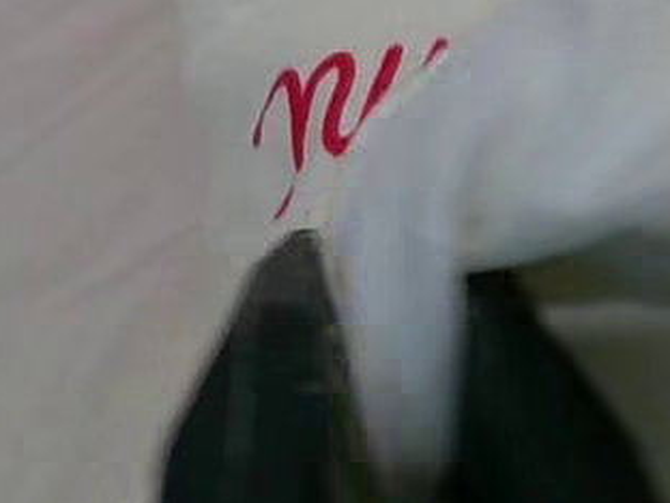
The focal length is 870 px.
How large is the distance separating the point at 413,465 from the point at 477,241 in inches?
0.80

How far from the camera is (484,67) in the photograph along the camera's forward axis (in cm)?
8.4

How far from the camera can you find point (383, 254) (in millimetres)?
79

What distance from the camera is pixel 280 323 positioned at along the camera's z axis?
0.075 m

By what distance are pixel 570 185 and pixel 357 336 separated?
0.023 metres

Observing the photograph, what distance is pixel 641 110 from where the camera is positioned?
80mm

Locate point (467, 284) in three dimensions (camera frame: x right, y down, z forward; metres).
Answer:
(0.012, 0.003, 0.078)

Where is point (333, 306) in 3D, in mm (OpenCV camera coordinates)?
(0, 5, 77)

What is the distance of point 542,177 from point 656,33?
0.76 inches

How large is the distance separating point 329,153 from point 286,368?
0.069 m

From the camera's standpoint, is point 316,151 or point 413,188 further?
point 316,151

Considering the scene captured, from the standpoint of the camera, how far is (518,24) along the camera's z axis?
0.286ft

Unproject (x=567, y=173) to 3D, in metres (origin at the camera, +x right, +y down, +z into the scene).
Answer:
(0.021, -0.007, 0.079)

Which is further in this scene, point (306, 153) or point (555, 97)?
point (306, 153)

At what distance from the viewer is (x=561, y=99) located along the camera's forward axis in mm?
80

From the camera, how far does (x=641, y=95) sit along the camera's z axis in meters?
0.080

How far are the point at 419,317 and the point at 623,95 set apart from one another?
0.028 meters

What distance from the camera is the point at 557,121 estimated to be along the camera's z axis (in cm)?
8.0

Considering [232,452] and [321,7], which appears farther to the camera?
[321,7]

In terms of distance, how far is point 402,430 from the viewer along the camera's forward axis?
79 millimetres
